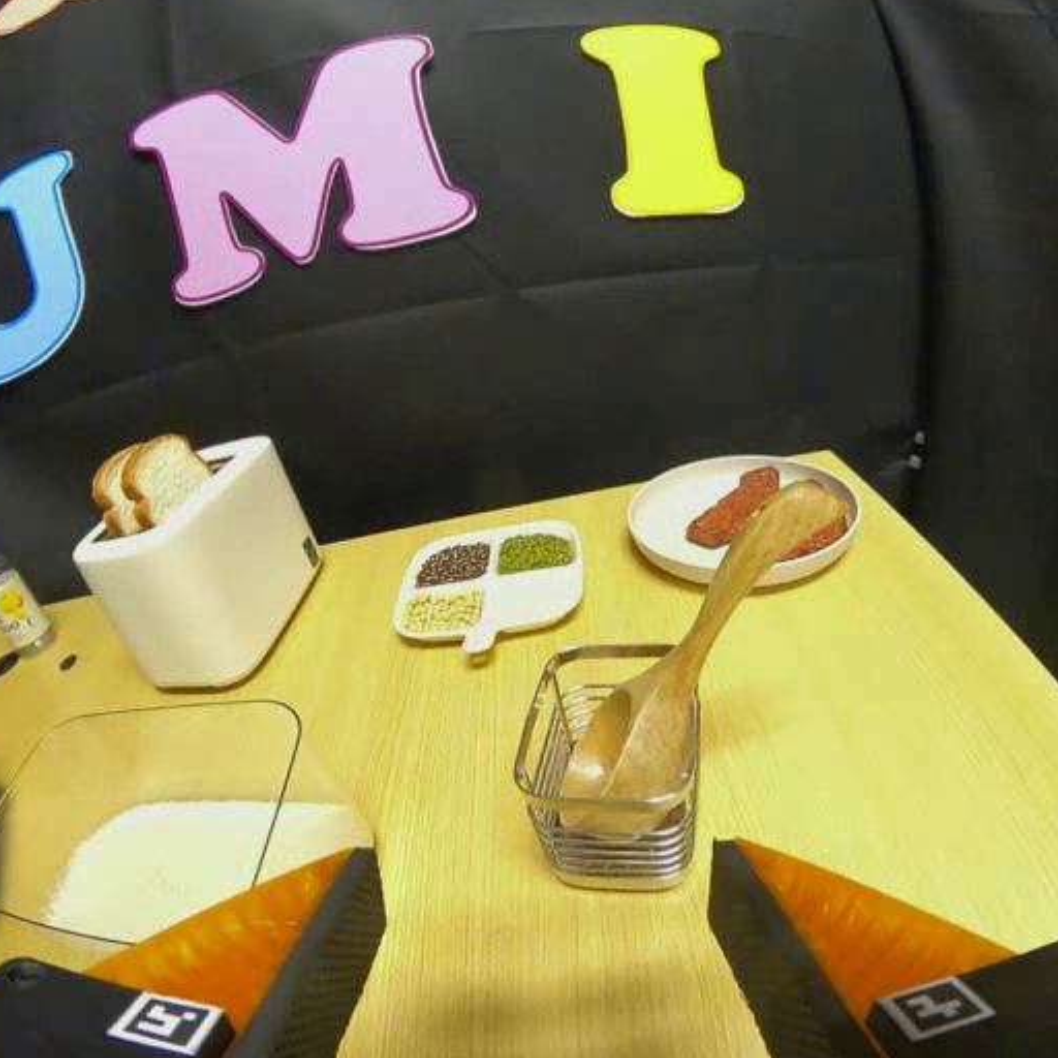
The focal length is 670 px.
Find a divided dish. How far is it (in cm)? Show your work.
Position in the image: (494, 579)
Opposite edges: (395, 606), (583, 575)
Size in the image = sqrt((583 - 395)**2 + (606 - 575)**2) = 191 px
Physical size ~ 16.0 cm
Depth = focal length * physical size / size in the image = 670 * 16.0 / 191 = 56.1 cm
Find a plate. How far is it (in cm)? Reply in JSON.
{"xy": [666, 523], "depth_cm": 59.7}
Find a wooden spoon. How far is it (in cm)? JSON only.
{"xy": [705, 633], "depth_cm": 28.2}
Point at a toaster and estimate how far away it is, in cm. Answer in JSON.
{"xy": [201, 561], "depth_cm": 46.4}
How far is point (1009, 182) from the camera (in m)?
0.53
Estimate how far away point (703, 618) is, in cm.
28.1
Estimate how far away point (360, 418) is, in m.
0.73
